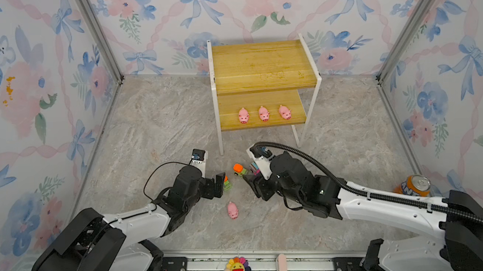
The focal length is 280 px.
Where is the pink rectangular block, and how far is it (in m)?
(282, 258), 0.753 m
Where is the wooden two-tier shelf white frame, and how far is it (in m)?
(251, 77), 0.768 m
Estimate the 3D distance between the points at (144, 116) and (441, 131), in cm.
106.2
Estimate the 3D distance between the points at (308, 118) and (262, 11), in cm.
43.6
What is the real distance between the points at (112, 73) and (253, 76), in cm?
73.7
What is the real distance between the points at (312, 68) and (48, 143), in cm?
77.3
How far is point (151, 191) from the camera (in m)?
0.903
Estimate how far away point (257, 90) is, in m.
0.743
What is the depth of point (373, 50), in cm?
114.4
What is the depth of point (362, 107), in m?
1.120
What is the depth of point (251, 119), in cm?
88.9
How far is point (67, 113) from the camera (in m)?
0.895
